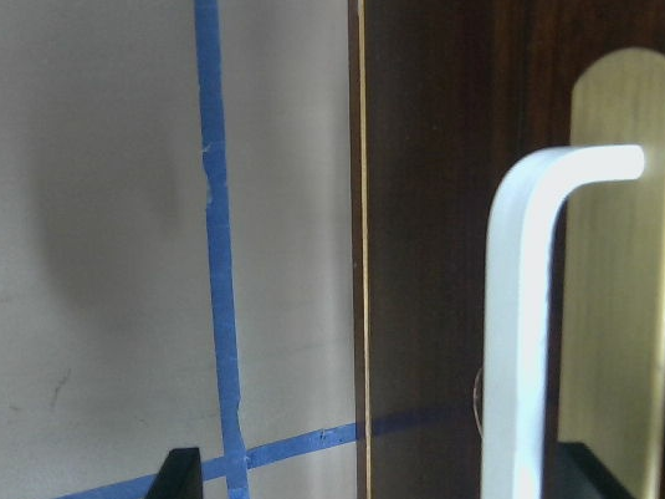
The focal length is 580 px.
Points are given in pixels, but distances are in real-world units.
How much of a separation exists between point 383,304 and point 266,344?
0.059 metres

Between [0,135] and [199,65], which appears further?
[199,65]

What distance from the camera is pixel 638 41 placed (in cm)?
12.8

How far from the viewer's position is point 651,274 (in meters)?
0.125

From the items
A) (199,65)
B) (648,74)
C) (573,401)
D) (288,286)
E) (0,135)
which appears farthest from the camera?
(288,286)

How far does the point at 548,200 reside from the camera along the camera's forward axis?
11.8cm

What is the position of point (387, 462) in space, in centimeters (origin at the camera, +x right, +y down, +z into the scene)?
(2.5, 9.9, 26.7)

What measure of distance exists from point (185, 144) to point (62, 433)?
0.433ft

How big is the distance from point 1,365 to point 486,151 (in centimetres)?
20.1

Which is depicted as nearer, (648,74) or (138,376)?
(648,74)

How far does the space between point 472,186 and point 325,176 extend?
0.098 meters

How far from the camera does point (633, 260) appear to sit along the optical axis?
0.129 meters

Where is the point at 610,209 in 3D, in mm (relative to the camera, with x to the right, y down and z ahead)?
(64, -9, 133)

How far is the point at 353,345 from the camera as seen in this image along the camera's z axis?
29.0cm

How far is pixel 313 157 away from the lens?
0.267 meters

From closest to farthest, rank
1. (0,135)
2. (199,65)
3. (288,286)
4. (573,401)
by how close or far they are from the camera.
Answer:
(573,401) → (0,135) → (199,65) → (288,286)

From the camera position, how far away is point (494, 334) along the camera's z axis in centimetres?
12.8

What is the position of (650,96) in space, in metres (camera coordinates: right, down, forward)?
(0.068, -0.033, 0.123)

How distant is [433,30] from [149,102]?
0.116m

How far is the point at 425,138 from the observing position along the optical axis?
0.211m

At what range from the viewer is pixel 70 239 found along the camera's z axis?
0.231 m

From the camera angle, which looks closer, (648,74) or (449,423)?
(648,74)
